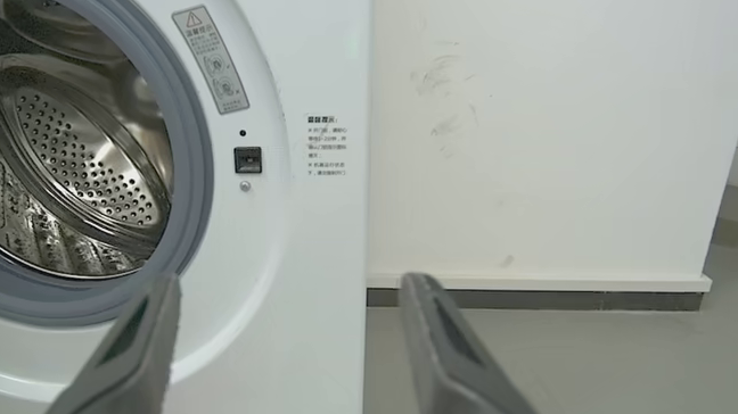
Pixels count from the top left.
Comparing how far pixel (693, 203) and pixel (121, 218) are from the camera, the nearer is pixel (121, 218).
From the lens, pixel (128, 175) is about 853 millimetres away.
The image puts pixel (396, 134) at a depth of 1056 millimetres.
